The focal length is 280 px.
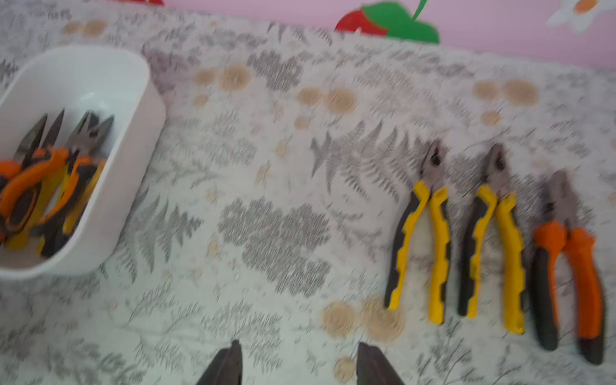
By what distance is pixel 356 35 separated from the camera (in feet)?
1.368

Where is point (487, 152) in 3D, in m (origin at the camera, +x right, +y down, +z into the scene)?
(0.201, -0.042, 0.333)

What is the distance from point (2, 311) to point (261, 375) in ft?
0.919

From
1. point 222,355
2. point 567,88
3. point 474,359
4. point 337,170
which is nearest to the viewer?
point 222,355

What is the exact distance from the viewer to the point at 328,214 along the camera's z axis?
30.9 centimetres

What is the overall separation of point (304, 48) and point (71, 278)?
0.388m

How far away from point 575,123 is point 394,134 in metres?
0.205

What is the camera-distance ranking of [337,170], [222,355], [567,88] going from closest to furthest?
[222,355] < [337,170] < [567,88]

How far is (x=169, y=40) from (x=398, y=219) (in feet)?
1.333

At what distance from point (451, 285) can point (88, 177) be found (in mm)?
392

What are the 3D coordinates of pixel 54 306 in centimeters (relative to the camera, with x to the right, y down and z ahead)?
(-26.2, 11.0, 27.8)

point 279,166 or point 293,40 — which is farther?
point 293,40

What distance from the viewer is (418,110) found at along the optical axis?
361 millimetres

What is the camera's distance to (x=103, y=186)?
0.846ft

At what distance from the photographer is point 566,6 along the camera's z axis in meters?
0.358

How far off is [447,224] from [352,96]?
18.6cm

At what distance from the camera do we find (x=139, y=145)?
1.021 ft

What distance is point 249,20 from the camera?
0.437 m

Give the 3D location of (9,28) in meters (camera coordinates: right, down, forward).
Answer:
(-0.494, -0.252, 0.458)

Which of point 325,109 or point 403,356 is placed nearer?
point 403,356

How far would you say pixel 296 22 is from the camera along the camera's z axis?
0.444 m

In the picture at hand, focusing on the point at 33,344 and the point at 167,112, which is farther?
the point at 167,112

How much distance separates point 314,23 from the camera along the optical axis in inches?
17.30
